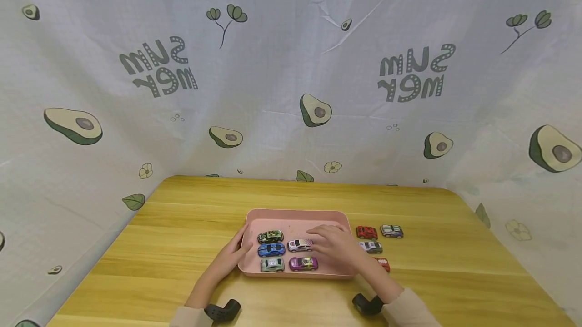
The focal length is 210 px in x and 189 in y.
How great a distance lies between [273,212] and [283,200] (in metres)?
0.07

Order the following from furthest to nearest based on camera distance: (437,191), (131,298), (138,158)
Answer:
(437,191) → (138,158) → (131,298)

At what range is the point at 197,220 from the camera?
58.8 cm

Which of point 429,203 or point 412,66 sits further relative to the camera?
point 429,203

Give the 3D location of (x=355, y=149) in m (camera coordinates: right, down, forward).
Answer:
(0.220, -0.045, 0.638)

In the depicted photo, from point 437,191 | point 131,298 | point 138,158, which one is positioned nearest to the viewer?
point 131,298

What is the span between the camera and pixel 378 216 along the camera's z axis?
604 millimetres

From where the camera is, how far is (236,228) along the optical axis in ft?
1.86

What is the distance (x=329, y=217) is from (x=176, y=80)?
56.5cm

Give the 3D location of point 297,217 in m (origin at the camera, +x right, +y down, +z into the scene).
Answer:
(0.043, 0.167, 0.590)

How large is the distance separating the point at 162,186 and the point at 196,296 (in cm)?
42.7

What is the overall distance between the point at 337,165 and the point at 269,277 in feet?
1.33

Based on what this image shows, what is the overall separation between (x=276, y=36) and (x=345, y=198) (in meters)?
0.51

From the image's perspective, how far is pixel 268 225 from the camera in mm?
581

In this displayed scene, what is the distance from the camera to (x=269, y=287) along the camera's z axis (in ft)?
1.47

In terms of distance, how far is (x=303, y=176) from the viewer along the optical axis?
72.5 cm

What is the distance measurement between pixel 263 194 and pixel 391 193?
1.340 ft

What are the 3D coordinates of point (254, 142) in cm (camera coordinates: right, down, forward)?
(-8.5, -7.1, 64.6)

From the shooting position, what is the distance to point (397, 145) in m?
0.61

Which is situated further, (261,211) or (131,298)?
(261,211)

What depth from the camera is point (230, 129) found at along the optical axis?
0.61 metres

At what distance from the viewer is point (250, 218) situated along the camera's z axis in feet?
1.92
